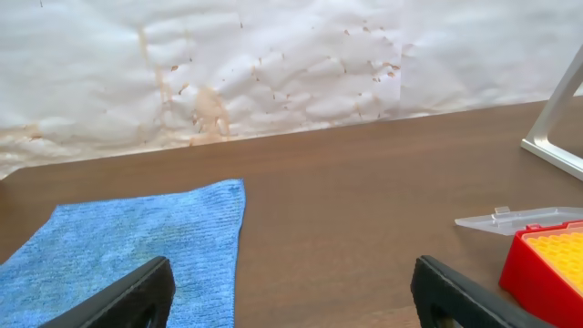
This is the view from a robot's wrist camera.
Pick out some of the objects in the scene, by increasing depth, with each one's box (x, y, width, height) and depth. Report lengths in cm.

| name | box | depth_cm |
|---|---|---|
| red plastic box | [499, 220, 84, 108] | 21.7 |
| blue cloth | [0, 179, 246, 148] | 36.1 |
| white metal stand | [521, 46, 62, 134] | 44.0 |

